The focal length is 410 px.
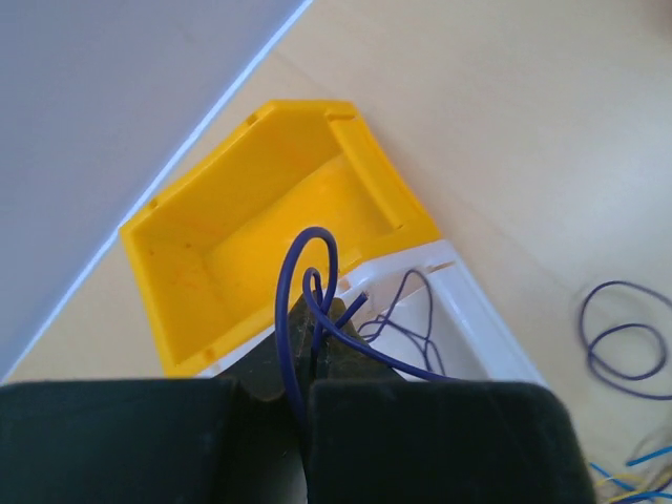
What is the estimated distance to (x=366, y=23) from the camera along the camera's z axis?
0.328 meters

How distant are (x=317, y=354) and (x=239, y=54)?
13.54 inches

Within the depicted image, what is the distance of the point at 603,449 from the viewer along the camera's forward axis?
22.1 cm

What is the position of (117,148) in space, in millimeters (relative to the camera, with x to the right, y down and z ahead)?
(-187, -92, 344)

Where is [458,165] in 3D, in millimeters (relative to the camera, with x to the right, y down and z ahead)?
(81, -63, 280)

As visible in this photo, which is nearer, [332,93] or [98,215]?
[332,93]

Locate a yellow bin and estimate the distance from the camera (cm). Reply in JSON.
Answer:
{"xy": [242, 242], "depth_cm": 33.4}

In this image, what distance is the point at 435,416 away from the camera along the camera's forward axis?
0.032m

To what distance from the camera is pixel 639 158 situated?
0.238 meters

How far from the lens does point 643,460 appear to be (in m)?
0.214

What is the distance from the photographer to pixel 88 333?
388 mm

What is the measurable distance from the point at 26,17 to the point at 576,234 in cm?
35.8

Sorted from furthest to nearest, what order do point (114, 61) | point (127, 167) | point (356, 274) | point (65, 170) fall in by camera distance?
point (127, 167) > point (65, 170) > point (114, 61) > point (356, 274)

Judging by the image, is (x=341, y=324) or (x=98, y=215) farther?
(x=98, y=215)

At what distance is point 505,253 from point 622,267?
0.063 meters

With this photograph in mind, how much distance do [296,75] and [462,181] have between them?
6.79 inches

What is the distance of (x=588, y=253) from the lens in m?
0.241

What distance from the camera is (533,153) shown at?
10.32 inches
